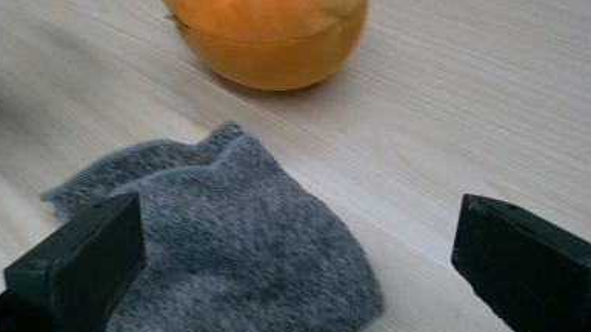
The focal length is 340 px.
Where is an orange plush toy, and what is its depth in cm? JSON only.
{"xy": [276, 43], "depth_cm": 19.5}
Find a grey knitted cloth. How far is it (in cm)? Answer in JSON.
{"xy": [254, 288], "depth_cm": 16.2}
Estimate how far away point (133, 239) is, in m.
0.083
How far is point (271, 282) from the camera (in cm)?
16.0
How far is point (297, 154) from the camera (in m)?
0.228
